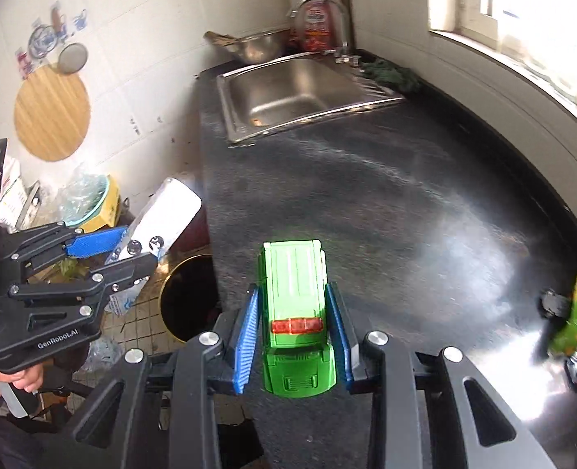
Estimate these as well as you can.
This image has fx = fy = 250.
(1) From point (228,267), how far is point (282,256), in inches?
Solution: 8 inches
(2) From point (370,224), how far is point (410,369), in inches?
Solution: 10 inches
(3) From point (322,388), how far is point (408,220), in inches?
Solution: 10 inches
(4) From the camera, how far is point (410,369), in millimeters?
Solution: 59 millimeters
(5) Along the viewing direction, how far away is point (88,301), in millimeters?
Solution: 103 millimeters
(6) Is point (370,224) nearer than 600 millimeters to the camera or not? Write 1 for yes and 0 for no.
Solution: 1
